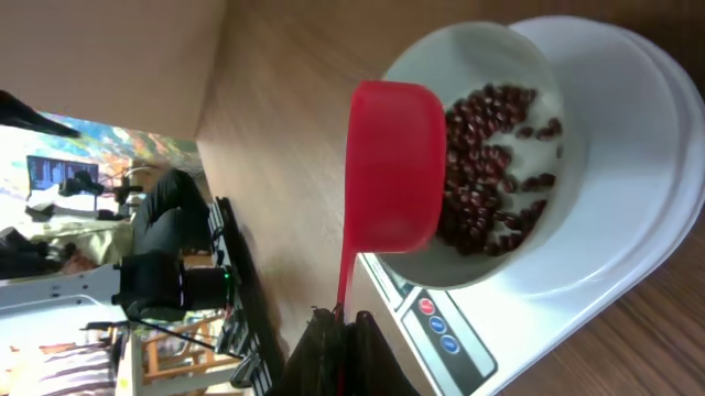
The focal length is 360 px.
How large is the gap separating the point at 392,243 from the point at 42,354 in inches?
88.26

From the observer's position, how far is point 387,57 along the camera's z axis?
33.2cm

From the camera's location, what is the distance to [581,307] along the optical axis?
165 millimetres

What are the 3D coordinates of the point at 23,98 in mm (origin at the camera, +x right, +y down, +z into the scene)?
(-694, -211, 755)

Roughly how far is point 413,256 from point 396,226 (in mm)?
96

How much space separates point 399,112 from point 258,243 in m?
0.484

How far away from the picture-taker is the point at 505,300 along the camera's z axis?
19.4 cm

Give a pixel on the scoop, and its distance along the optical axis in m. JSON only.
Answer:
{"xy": [398, 165], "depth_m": 0.096}

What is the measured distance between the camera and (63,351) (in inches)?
65.80

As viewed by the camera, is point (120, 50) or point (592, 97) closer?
point (592, 97)

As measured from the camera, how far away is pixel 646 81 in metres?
0.139

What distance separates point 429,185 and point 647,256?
11.5 cm

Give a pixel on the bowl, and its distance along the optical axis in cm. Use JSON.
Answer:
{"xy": [519, 51], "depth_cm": 14.4}

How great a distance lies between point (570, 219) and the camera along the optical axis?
155mm

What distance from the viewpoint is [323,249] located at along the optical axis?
1.295 ft

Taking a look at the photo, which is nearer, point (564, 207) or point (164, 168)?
point (564, 207)

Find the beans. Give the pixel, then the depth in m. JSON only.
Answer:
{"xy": [490, 165], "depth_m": 0.186}

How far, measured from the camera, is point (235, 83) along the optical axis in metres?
0.715

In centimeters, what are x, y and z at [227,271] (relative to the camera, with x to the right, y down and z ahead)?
(-18.6, 11.3, 54.5)

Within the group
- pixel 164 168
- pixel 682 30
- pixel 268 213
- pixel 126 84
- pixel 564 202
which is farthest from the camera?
pixel 164 168
